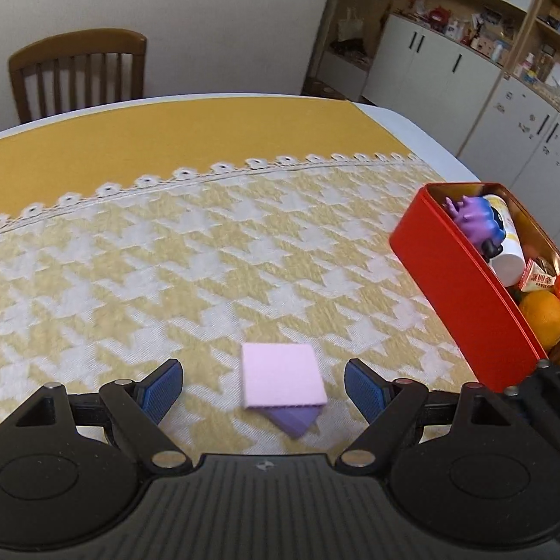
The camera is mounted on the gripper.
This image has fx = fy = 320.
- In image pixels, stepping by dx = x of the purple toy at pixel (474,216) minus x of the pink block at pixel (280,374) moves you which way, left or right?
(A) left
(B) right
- (B)
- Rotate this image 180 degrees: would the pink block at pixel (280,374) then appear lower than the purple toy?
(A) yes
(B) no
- (B)
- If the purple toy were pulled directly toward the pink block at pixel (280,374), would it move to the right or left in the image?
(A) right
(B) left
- (B)
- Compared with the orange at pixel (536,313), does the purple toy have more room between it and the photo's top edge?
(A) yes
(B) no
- (B)
